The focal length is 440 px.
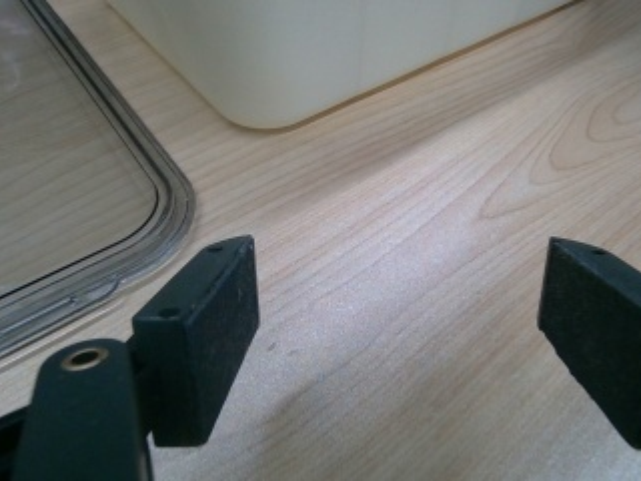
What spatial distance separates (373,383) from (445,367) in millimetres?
21

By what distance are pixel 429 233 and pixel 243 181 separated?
2.91 inches

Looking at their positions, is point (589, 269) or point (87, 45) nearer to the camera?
point (589, 269)

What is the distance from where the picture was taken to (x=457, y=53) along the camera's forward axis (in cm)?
22.6

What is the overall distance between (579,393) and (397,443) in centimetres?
5.4

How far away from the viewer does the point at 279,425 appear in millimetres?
115

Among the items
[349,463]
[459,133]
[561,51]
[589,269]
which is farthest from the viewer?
[561,51]

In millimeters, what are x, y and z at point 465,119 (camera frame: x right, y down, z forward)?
(67, -55, 194)

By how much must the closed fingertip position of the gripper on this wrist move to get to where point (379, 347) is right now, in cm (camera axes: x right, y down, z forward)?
(-0.2, 2.4, 1.5)

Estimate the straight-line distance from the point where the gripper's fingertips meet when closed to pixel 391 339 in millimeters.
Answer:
27

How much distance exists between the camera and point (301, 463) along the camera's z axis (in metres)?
0.109

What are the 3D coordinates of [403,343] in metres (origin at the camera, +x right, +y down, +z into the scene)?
(0.025, 0.031, 0.127)

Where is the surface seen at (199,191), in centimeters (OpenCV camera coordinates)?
(-4.5, -1.9, 16.9)

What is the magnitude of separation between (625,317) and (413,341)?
0.067 m

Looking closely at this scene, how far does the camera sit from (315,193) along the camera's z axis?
167mm

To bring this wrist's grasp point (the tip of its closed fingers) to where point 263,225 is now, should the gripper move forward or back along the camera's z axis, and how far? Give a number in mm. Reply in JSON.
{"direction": "forward", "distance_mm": 45}

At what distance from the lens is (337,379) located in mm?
121

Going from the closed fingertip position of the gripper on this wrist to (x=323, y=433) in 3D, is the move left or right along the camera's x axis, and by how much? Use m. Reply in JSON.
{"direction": "left", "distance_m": 0.019}

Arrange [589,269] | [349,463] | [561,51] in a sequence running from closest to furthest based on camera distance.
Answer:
[589,269] < [349,463] < [561,51]

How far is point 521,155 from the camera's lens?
178 millimetres

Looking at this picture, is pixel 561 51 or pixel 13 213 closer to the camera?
pixel 13 213

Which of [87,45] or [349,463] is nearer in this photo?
[349,463]

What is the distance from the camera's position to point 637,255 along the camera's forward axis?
5.66 inches

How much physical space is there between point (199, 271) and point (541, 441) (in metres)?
0.096

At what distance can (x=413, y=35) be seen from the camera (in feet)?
0.632

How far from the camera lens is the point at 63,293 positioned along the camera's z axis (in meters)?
0.139

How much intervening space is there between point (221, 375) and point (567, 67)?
23.7 cm
